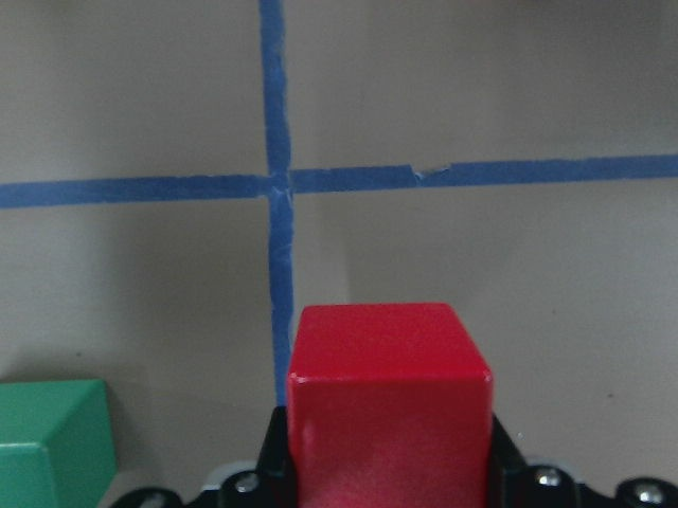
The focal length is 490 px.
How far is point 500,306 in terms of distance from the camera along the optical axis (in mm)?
221

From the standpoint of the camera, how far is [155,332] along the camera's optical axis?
0.695 ft

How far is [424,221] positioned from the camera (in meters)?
0.209

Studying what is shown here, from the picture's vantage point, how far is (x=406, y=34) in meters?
0.192

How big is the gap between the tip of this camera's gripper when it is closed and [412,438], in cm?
4.8

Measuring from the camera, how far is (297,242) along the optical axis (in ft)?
0.680

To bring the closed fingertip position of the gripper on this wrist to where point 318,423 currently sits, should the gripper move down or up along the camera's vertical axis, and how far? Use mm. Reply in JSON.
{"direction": "up", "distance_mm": 19}

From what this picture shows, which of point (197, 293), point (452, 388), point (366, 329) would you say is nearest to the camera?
point (452, 388)

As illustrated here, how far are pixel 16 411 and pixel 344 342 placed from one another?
14.4 cm

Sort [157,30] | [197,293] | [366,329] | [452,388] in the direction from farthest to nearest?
[197,293], [157,30], [366,329], [452,388]

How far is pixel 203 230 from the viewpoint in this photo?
0.667 ft

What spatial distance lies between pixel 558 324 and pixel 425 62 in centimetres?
13.0

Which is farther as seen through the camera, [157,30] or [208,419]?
[208,419]

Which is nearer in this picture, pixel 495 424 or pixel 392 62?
pixel 495 424

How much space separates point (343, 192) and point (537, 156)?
0.272 ft

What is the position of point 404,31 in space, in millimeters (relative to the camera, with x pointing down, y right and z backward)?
(-88, 24, -192)

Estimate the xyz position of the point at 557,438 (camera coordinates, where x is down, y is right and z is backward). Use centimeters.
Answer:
(8.9, 10.5, -23.8)

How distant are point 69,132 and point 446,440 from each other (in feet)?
0.579

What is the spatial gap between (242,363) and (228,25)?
0.139 m

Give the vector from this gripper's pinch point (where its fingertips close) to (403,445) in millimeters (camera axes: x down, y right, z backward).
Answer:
(-13, 2, 45)

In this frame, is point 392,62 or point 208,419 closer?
point 392,62

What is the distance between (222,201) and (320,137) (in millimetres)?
48

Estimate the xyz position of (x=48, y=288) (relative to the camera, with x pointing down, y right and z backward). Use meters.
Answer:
(0.013, -0.122, -0.204)

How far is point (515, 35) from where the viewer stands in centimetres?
19.5

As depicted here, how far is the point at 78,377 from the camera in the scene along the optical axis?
0.701ft

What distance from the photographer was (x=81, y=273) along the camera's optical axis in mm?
204

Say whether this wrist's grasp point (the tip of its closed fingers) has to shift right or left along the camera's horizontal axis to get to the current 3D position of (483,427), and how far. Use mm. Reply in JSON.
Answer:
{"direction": "right", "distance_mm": 21}
